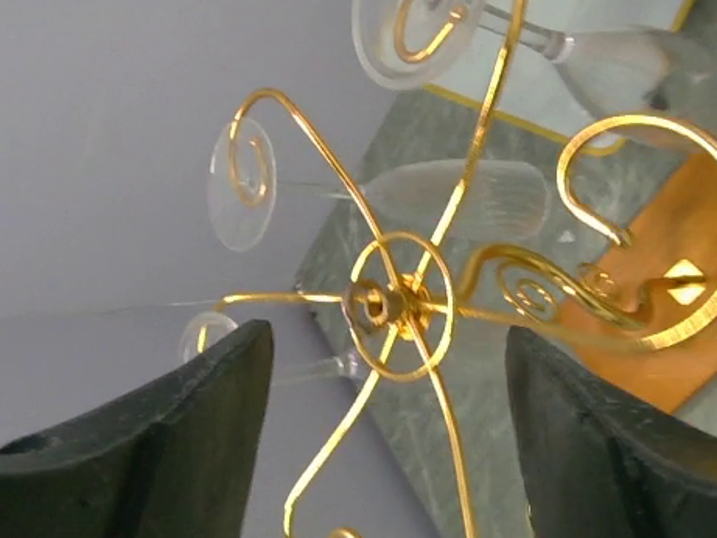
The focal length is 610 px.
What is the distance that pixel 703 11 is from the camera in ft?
1.428

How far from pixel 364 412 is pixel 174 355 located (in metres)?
0.238

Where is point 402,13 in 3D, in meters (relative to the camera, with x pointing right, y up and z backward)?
(0.016, 0.092, -0.216)

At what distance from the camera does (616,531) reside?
7.6 cm

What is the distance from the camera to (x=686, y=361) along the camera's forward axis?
0.431m

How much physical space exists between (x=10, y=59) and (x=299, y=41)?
0.796ft

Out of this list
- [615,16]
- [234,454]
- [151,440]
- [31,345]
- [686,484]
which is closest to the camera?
[686,484]

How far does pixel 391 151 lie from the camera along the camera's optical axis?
697 mm

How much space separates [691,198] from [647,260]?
0.056 m

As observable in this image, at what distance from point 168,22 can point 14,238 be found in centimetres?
25.3

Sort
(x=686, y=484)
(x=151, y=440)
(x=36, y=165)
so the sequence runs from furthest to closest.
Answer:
(x=36, y=165) > (x=151, y=440) > (x=686, y=484)

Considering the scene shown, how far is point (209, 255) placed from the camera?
0.732m

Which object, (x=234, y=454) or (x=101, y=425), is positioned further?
(x=234, y=454)

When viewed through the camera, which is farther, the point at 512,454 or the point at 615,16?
the point at 512,454

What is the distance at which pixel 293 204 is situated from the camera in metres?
0.741

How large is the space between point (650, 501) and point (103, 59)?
541mm

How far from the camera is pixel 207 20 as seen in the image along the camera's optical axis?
0.525 m

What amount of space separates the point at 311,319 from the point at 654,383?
49.4cm

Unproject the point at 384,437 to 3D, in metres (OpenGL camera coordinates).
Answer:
(0.031, -0.196, -0.710)

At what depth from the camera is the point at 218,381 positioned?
10.8 centimetres

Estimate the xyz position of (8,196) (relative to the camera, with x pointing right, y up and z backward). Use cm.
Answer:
(-30.9, 6.4, -55.2)

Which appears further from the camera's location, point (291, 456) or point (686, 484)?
point (291, 456)

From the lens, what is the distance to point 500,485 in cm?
58.3
